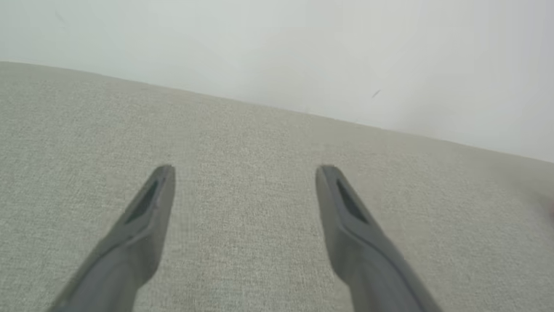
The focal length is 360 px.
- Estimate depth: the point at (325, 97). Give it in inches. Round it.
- 27in.
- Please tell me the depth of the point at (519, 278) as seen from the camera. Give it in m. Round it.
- 0.33m.
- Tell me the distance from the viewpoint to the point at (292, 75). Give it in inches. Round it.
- 25in.
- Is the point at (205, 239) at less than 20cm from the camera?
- Nope.
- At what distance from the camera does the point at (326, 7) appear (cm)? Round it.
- 58cm.
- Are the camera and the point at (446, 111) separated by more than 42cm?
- Yep.
